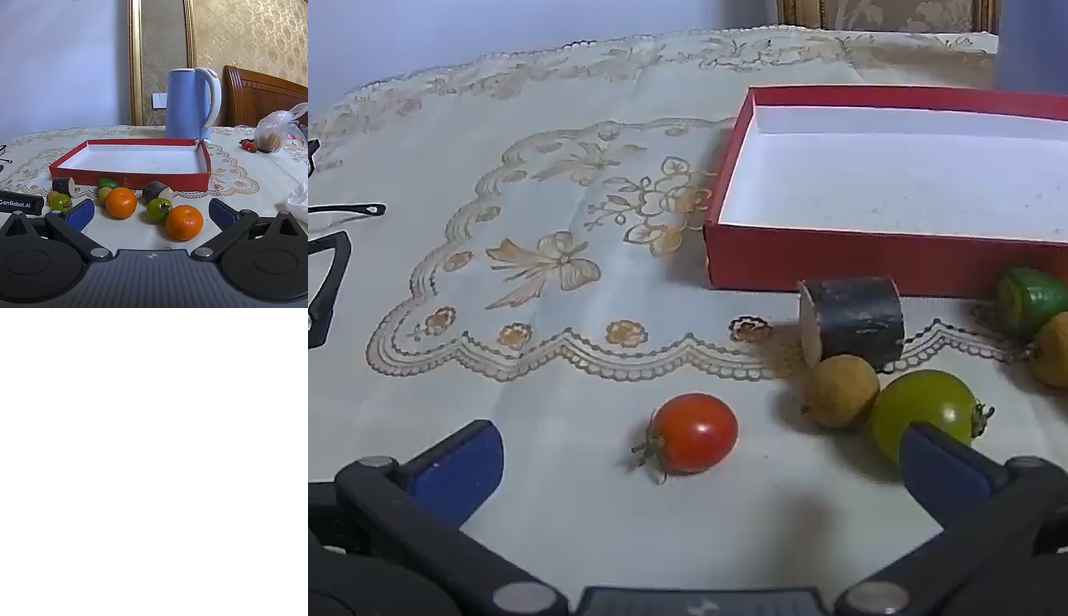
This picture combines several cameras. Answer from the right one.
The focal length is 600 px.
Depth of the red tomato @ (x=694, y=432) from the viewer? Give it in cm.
18.9 cm
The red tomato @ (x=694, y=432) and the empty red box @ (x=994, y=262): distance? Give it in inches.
5.7 in
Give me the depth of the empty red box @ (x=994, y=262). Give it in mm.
230 mm
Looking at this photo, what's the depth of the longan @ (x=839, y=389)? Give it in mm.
192 mm
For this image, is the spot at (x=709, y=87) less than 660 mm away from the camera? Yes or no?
yes
